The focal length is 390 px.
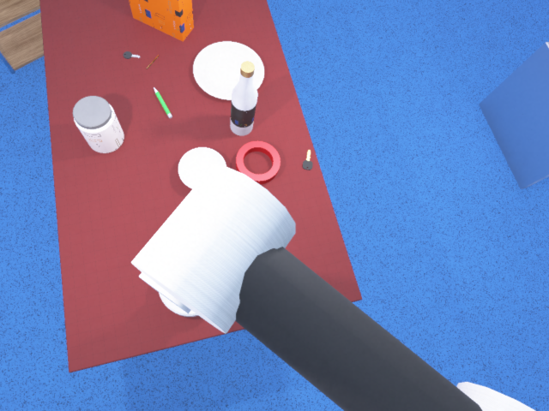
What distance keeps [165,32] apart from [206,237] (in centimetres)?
95.7

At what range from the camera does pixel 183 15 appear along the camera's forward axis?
1013mm

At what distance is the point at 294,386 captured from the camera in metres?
1.424

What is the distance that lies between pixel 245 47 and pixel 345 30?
116.3 centimetres

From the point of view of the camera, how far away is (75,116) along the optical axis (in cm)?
82.7

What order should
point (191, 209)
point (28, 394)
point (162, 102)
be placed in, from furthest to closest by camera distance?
point (28, 394) → point (162, 102) → point (191, 209)

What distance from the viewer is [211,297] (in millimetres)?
310

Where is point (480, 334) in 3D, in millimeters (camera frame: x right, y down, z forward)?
(825, 519, 1589)

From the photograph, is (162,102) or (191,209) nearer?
(191,209)

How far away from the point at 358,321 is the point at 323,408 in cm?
124.8

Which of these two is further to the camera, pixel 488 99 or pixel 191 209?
pixel 488 99

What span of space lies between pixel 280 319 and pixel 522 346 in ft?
5.495

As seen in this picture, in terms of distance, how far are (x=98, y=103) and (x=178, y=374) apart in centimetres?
99.9

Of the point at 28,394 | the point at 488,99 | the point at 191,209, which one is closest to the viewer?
the point at 191,209

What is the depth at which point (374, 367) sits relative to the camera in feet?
1.080

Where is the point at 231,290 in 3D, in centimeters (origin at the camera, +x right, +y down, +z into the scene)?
(-3.7, 7.1, 32.1)

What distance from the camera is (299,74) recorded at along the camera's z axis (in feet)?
6.272

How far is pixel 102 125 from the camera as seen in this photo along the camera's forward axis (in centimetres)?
83.7

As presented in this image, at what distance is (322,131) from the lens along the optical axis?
1.816 m

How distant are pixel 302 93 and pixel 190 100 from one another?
3.151 ft

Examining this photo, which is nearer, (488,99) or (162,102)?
(162,102)

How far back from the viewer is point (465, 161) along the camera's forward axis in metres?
1.866

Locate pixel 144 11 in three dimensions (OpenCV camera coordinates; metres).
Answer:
(-0.358, -0.533, 1.044)
